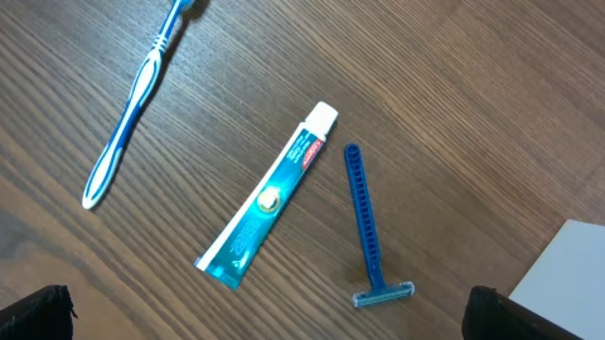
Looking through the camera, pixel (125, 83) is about 27.7 centimeters away.
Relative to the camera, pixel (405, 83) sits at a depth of 30.4 centimeters.
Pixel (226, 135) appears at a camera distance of 28.8 centimeters.
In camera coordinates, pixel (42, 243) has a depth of 27.4 centimeters.
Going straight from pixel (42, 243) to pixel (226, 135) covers 15.1 centimeters.
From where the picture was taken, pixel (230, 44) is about 28.7 centimeters away.
